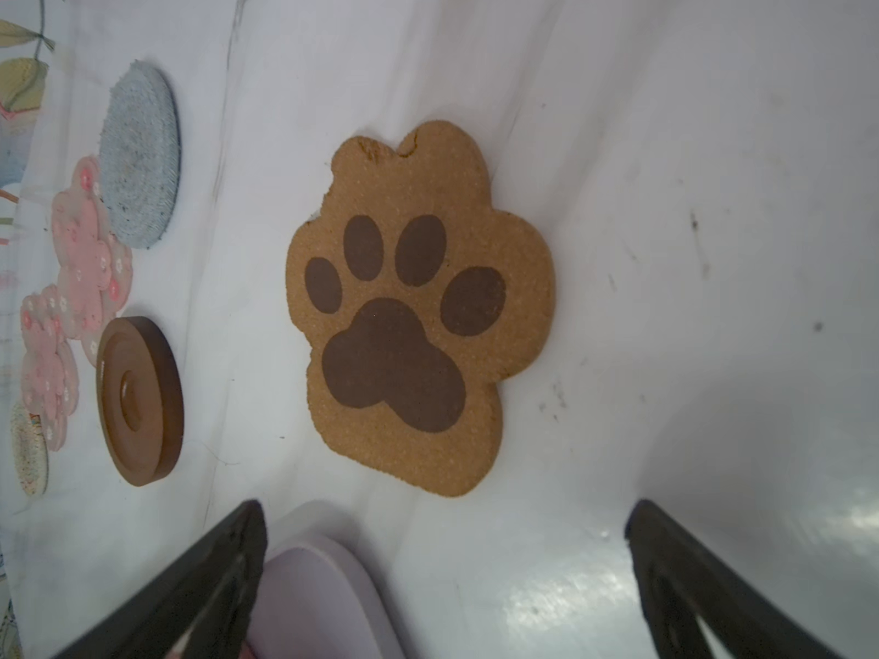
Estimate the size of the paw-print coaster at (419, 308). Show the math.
Physical size: about 12.2 cm
Edge pixels: (347, 456), (479, 150)
Size in pixels = sqrt((479 - 347)^2 + (456 - 150)^2) = 333 px
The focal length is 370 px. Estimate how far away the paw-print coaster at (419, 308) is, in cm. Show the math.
Distance = focal length * physical size / size in pixels = 370 * 12.2 / 333 = 13.6 cm
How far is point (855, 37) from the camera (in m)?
0.077
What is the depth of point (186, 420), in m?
0.233
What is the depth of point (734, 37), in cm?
8.7
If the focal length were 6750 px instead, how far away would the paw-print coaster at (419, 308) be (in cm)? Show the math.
Distance = focal length * physical size / size in pixels = 6750 * 12.2 / 333 = 247.3 cm
